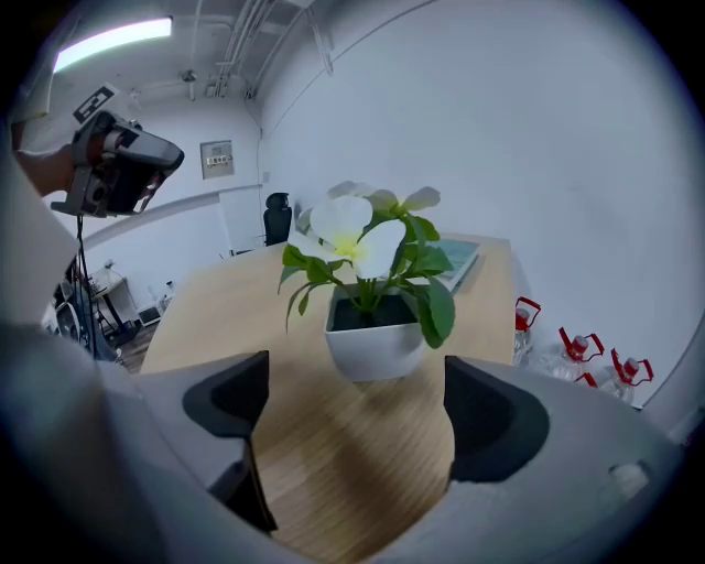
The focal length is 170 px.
Question: Is point x=259, y=238 nearer to the point the photo was taken from than point x=379, y=362? Return JSON.
Answer: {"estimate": false}

Question: What distance is the potted plant at x=373, y=328 from the camera at in centimeters? Return JSON.
Answer: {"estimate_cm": 10.5}

Question: Next, the distance between the potted plant at x=373, y=328 and point x=295, y=407. Use centimeters. Return JSON.
Answer: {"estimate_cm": 9.3}

Question: At what distance from the camera does point x=242, y=197 appear in centimeters? Return JSON.
Answer: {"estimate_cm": 197.1}

Question: the camera and point x=295, y=407 more than 6cm apart? Return JSON.
Answer: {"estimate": true}

